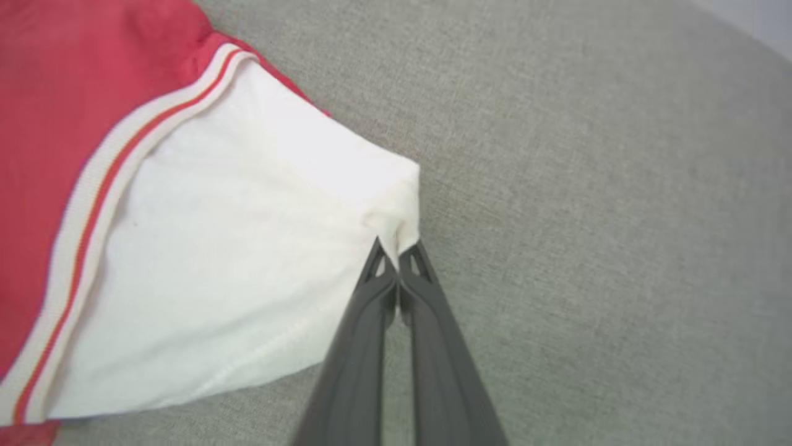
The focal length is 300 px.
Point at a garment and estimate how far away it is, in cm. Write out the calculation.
Location: (163, 143)
Edge pixels: (209, 23), (209, 394)
Size in pixels = 394 - 23 = 371 px
Physical size ~ 17.3 cm
Depth = focal length * physical size / size in pixels = 300 * 17.3 / 371 = 14.0 cm
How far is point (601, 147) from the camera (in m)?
0.160
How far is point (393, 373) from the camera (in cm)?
13.4
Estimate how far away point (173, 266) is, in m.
0.128
